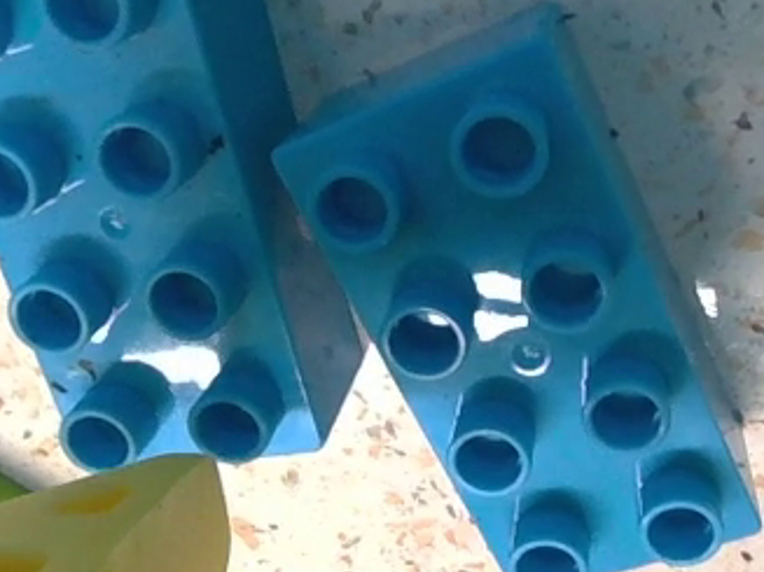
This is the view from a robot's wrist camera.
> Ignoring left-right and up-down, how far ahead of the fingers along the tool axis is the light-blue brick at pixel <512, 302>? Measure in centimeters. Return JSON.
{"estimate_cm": 1.3}
